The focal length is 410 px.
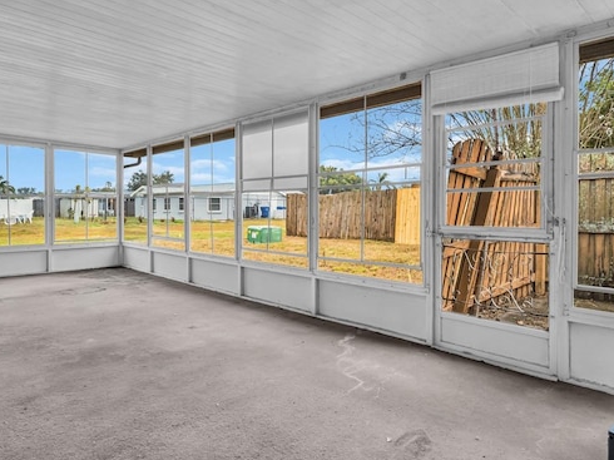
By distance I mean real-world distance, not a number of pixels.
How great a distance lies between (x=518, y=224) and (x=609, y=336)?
1436 millimetres

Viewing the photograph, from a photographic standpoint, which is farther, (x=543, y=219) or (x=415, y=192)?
(x=415, y=192)

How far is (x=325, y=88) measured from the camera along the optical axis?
4.71 meters

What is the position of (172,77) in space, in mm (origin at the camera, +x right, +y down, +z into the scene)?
(-1443, -1642, 4374)

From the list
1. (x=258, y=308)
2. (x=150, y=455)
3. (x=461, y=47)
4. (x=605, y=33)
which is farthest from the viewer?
(x=258, y=308)

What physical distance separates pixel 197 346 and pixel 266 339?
68cm

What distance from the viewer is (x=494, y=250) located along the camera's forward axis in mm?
4006

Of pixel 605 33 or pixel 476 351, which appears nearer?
pixel 605 33

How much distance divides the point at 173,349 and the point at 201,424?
153 centimetres

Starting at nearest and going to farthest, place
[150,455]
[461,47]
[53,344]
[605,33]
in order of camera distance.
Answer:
[150,455], [605,33], [461,47], [53,344]

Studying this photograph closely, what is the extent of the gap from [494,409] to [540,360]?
2.78ft

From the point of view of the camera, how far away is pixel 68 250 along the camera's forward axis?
28.3ft

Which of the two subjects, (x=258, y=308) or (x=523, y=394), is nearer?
(x=523, y=394)

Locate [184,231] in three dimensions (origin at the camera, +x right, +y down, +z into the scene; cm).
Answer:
(-219, 2, 740)

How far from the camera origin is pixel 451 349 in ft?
12.6

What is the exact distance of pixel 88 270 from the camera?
8839 millimetres

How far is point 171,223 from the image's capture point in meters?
7.88

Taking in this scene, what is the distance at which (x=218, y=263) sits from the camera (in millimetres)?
6745

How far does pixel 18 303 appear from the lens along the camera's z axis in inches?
227

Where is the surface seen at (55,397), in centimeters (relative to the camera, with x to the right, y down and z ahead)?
(-175, 117, 294)

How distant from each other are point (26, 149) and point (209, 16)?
282 inches

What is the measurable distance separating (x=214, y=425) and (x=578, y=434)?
7.13 ft

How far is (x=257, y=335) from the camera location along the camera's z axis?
440 centimetres
